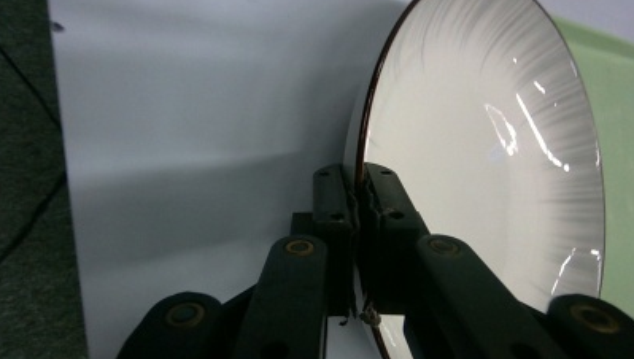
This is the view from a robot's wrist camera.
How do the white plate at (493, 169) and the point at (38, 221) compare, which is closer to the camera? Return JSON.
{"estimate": "white plate at (493, 169)"}
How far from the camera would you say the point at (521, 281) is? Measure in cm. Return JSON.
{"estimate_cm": 18.1}
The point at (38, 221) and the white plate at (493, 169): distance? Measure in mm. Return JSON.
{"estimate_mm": 655}
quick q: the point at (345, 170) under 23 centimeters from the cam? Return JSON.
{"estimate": true}
